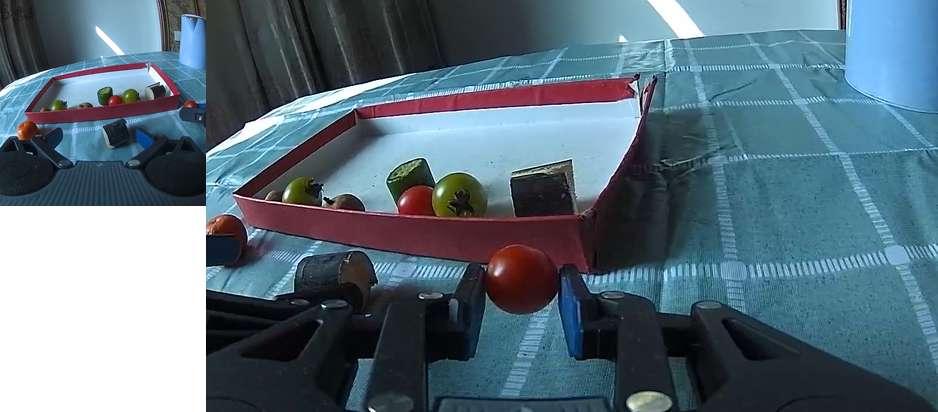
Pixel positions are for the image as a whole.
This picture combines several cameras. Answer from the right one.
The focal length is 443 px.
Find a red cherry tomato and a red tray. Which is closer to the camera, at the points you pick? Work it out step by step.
Red cherry tomato: at (522, 278), depth: about 12.8 cm
Red tray: at (467, 234), depth: about 22.2 cm
Comparison: 12.8 < 22.2
Closer: red cherry tomato
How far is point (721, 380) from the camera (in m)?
0.063
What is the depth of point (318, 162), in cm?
41.8
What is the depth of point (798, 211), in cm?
20.8
